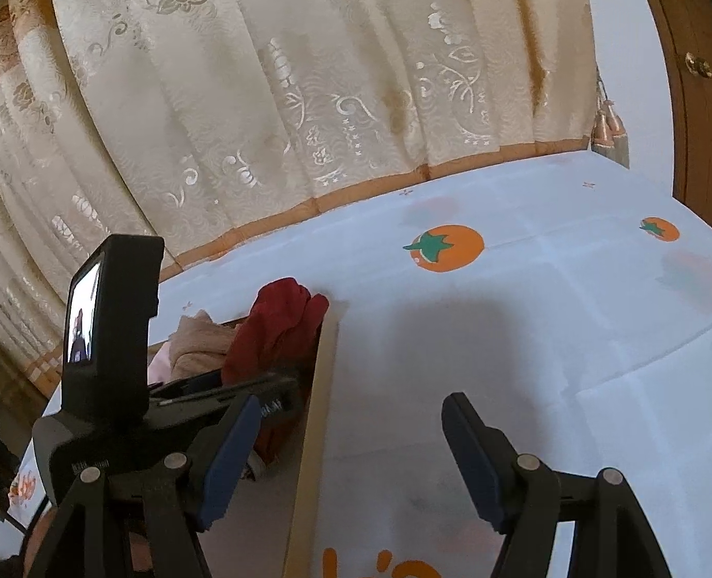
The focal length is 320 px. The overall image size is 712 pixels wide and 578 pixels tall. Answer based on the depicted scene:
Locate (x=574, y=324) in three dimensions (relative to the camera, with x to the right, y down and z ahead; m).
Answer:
(0.160, 0.023, 0.191)

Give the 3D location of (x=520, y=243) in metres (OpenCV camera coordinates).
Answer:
(0.164, -0.048, 0.285)

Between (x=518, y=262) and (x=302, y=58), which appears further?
(x=302, y=58)

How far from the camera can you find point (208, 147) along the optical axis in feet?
1.433

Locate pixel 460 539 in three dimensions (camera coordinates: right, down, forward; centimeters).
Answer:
(5.4, 12.5, 11.7)

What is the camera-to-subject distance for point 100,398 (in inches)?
3.20

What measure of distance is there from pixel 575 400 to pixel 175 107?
59.6 centimetres

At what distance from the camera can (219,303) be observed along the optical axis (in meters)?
0.414

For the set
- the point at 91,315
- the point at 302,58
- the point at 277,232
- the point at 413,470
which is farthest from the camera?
the point at 277,232

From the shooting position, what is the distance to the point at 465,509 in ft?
0.427

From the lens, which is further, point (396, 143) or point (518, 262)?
point (396, 143)

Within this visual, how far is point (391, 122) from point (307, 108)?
12.5cm

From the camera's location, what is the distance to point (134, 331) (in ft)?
0.340

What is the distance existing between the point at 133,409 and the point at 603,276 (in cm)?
32.5

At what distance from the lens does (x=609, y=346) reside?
6.49 inches

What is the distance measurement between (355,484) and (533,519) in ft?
0.460

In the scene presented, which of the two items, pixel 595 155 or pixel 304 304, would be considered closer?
pixel 304 304

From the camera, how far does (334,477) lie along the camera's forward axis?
173mm

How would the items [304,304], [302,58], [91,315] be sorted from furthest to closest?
1. [302,58]
2. [304,304]
3. [91,315]

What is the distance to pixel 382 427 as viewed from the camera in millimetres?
191

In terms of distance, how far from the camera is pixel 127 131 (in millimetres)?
394

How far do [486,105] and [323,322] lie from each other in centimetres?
40.1

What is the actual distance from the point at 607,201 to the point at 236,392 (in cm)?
42.4
